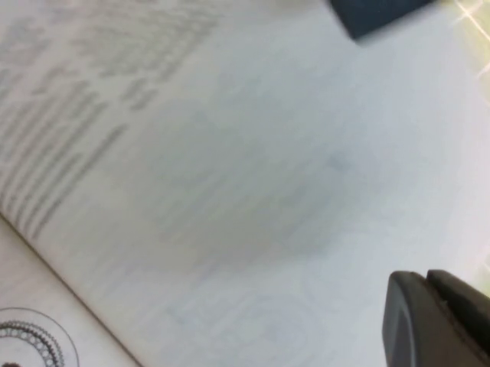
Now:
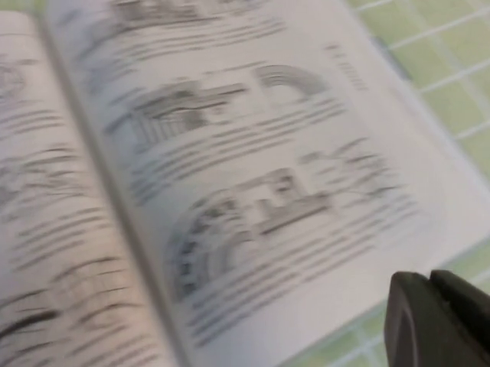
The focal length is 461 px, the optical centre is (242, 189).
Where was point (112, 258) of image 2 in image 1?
out of view
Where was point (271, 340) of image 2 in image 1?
out of view
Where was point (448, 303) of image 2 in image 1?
on the gripper
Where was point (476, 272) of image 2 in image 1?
hidden
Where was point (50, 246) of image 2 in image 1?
out of view
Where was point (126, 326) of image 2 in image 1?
out of view
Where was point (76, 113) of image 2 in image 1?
out of view
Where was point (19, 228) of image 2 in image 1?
out of view
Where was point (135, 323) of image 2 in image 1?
out of view
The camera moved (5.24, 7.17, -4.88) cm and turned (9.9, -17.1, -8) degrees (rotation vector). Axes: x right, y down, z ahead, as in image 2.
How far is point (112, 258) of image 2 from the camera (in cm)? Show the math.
Match in image 1: out of view, so can't triangulate
Estimated depth ≈ 23.7 cm
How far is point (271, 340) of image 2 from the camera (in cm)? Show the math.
Match in image 1: out of view, so can't triangulate
Estimated depth ≈ 21.9 cm
